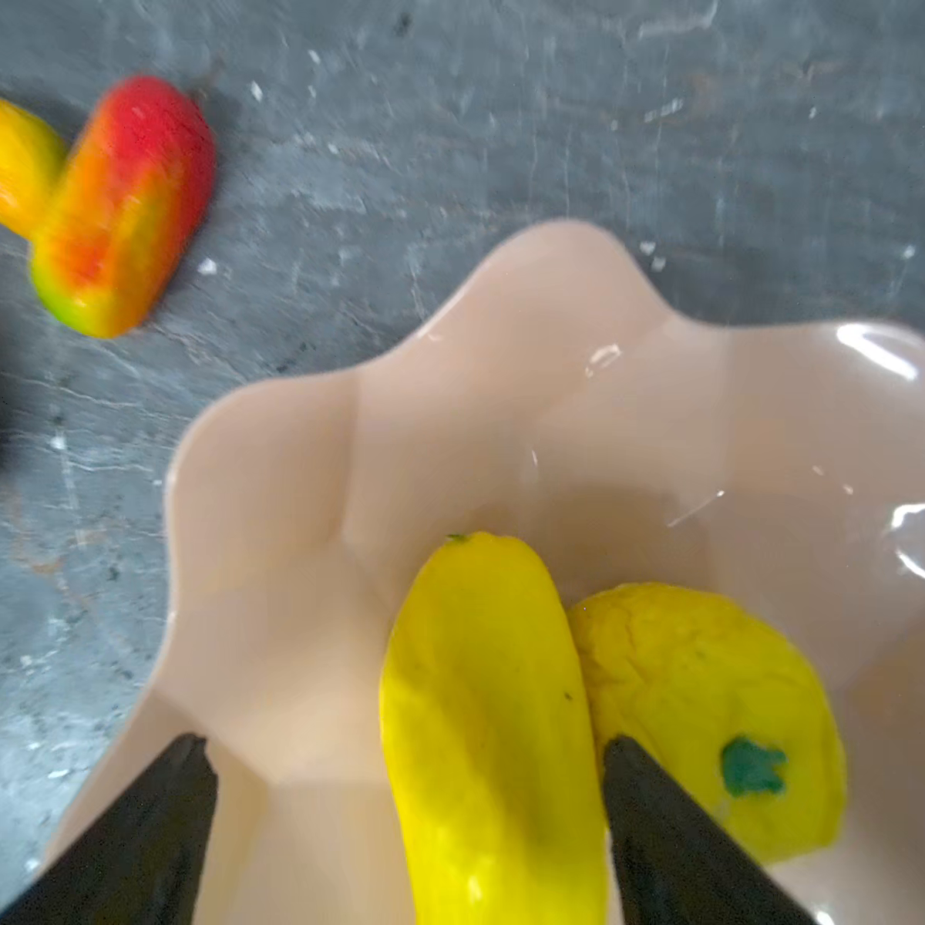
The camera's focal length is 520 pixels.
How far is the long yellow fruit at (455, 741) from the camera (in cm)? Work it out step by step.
True size ≈ 4.8 cm
Opposite edges: (384, 752), (588, 721)
Apparent size = sqrt((588 - 384)^2 + (752 - 721)^2) = 206 px
Distance from the camera = focal length * true size / apparent size = 520 * 4.8 / 206 = 12.1 cm
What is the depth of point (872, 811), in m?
0.15
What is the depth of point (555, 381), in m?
0.15
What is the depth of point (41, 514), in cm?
17.8
